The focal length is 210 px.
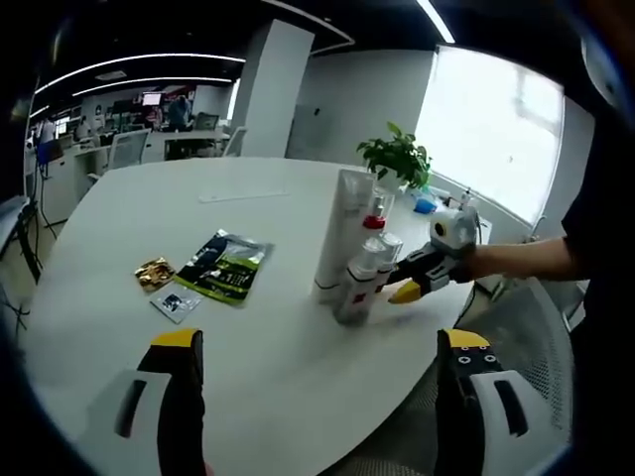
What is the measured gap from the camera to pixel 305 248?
41.0 cm

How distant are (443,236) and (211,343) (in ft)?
1.178

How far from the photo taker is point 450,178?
2023mm

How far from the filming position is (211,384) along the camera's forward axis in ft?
0.498

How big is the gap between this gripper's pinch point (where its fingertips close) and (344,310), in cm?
14.1

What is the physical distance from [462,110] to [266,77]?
2.533 metres

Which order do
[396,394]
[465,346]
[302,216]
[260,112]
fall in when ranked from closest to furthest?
[465,346]
[396,394]
[302,216]
[260,112]

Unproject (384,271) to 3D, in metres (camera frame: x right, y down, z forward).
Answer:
(0.077, 0.041, 0.249)

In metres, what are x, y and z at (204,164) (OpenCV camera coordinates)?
(-0.531, -0.336, 0.807)

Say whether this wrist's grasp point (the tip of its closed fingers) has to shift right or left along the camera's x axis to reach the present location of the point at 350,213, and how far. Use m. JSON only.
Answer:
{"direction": "right", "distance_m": 0.035}

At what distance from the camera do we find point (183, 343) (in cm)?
7.6

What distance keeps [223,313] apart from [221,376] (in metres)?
0.087

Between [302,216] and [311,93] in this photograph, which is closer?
[302,216]

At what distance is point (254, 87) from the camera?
7.143 feet

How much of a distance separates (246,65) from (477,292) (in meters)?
4.353

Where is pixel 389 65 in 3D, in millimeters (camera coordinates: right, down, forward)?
(951, -2418, 2093)

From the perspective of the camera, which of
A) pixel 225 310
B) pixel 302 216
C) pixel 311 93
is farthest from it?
pixel 311 93

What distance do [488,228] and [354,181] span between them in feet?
4.701

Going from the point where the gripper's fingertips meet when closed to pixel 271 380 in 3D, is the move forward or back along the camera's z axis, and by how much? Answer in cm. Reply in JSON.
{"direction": "forward", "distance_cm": 5.3}

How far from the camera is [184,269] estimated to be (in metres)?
0.272

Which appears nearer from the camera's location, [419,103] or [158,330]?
[158,330]

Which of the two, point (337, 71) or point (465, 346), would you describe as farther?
point (337, 71)

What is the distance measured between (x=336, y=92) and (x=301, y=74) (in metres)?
0.690

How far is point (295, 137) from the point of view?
3704 millimetres

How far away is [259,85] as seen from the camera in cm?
220.0

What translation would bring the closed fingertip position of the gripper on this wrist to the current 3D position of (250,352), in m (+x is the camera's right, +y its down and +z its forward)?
(-0.077, 0.077, 0.076)

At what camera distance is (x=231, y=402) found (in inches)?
5.62
